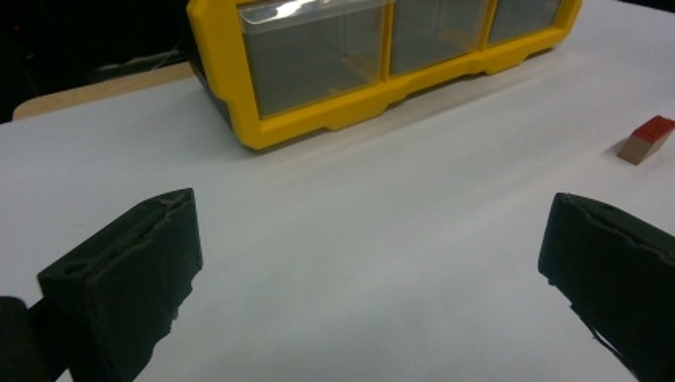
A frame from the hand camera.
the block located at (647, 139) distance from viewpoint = 24 cm
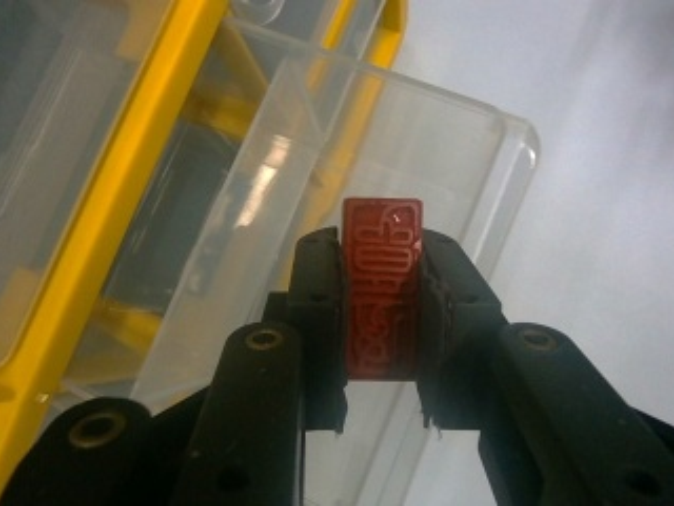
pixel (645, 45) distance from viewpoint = 32 cm
